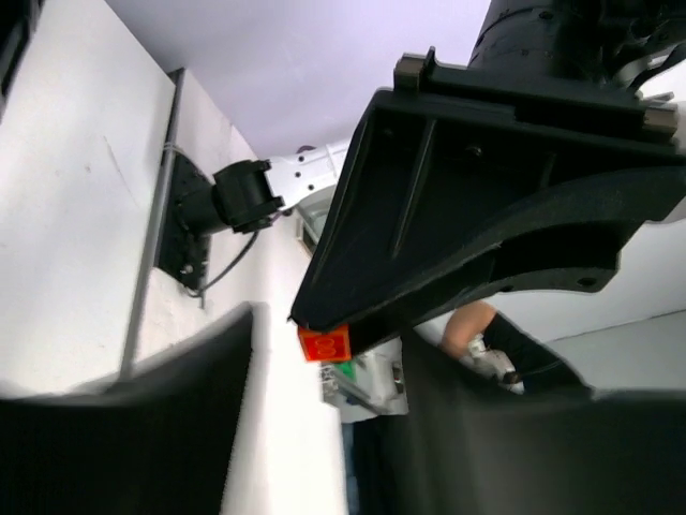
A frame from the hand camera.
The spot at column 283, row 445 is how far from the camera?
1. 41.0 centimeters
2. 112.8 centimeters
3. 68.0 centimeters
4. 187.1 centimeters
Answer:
3
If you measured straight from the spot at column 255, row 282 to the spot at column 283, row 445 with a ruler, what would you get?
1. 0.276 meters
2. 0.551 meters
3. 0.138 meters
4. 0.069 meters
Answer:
1
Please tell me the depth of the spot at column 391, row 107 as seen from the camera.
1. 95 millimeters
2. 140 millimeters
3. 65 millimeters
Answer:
2
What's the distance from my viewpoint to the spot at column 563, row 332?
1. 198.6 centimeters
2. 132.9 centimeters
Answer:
1
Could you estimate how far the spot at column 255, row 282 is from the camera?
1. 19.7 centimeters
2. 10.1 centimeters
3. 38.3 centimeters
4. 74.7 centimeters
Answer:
4
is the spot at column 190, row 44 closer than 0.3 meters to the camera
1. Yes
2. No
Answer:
2
